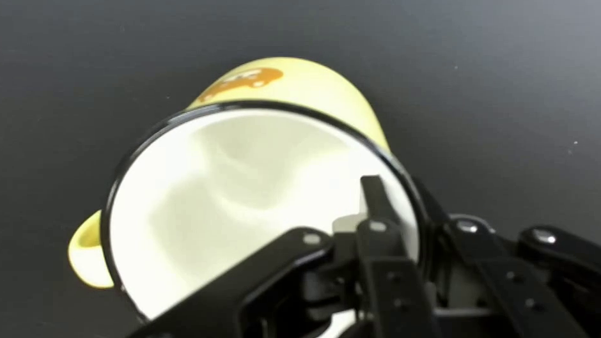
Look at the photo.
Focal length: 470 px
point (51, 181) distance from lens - 9.1 in
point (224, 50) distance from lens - 8.1 in
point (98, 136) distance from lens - 8.7 in
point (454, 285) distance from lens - 4.8 in
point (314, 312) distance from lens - 4.8 in
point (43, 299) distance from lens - 10.2 in
